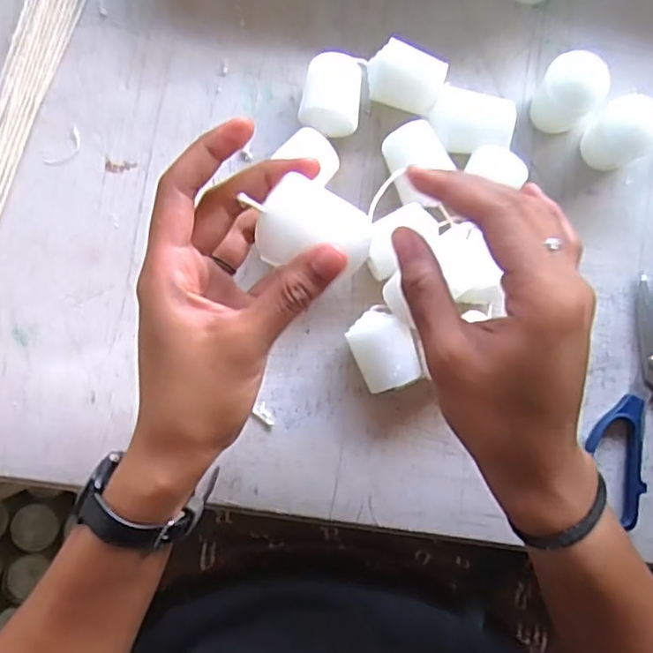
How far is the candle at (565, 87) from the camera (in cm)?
39.1
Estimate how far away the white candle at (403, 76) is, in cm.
39.6
